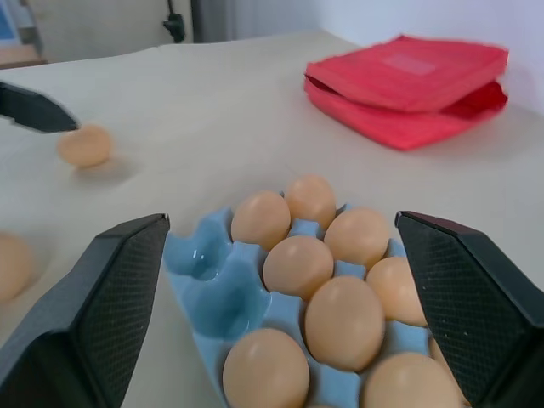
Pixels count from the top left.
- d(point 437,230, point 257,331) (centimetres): 10.3
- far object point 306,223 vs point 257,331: point 306,223
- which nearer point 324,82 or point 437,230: point 437,230
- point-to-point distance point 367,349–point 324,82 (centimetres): 38.8
